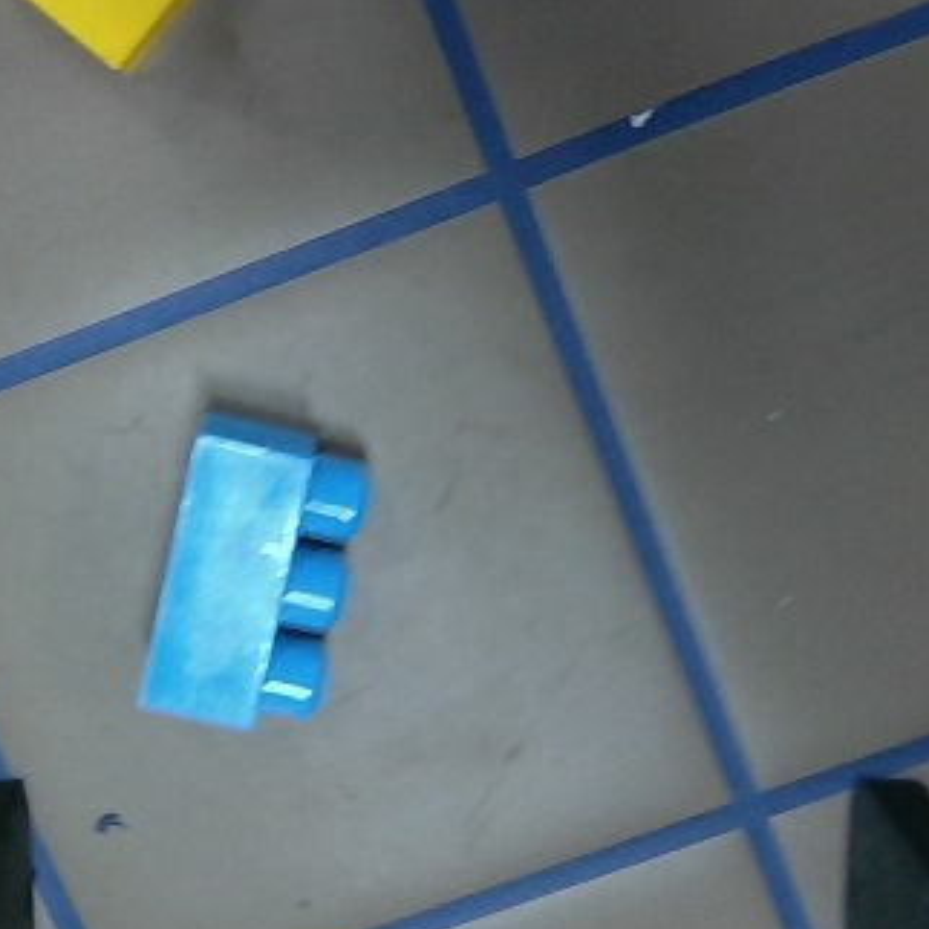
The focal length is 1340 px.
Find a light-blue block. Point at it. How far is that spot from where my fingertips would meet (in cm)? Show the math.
Where the fingertips would meet: pixel (446, 805), depth ~ 16.0 cm
Light-blue block: pixel (255, 587), depth ~ 42.4 cm
Ahead = object depth - fingertip depth = 42.4 - 16.0 = 26.4 cm
Right of the fingertips ~ -4.0 cm
Down from the fingertips ~ 2.5 cm
Straight-line distance = sqrt(ahead**2 + right**2 + down**2) = sqrt(26.4**2 + (-4.0)**2 + 2.5**2) = 26.8 cm
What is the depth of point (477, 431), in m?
0.448
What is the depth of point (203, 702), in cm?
43.0
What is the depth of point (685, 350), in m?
0.443
